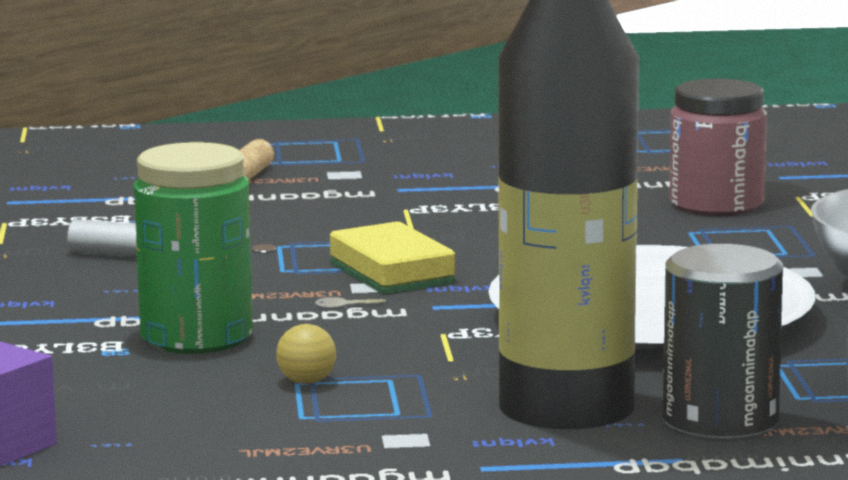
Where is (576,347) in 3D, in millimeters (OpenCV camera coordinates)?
(96, 68, 1723)

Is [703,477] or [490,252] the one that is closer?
[703,477]

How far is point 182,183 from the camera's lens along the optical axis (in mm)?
1851

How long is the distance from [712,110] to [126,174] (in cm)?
51.8

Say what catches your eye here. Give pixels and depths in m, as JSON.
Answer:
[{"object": "jar", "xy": [717, 147], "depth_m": 2.186}]

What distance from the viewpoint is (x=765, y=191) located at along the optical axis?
228.0 centimetres

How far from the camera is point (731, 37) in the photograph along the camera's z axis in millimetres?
6436

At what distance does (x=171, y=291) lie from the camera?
1872 mm

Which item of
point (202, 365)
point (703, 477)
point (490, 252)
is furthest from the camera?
point (490, 252)

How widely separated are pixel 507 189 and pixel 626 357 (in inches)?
5.29

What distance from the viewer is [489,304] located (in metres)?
1.990

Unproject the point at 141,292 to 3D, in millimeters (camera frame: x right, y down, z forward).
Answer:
(-196, 36, 1893)

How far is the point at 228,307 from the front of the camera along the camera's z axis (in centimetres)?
188.2

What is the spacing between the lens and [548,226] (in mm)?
1703

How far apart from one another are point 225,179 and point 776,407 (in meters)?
0.410

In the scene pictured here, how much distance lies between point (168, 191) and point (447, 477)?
324 mm

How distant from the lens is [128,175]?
2350 millimetres

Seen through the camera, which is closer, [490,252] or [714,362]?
[714,362]
